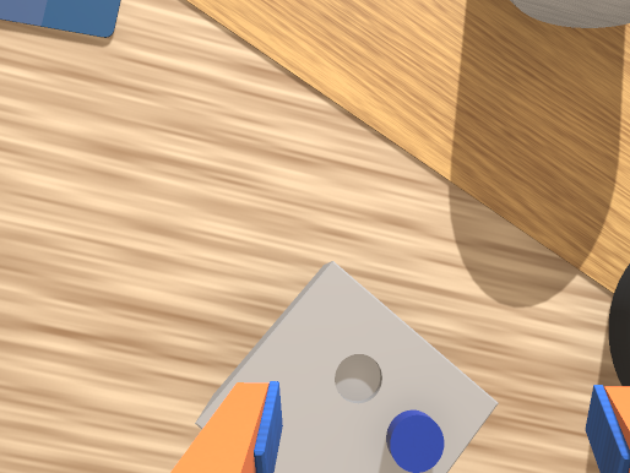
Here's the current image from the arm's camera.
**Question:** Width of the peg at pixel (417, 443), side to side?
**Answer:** 0.6 inches

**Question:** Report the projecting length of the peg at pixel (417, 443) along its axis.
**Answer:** 0.3 inches

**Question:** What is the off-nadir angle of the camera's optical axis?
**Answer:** 5 degrees

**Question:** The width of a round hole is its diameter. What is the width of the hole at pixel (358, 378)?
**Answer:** 0.5 inches

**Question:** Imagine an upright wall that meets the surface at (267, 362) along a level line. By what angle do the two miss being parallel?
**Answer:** 90 degrees

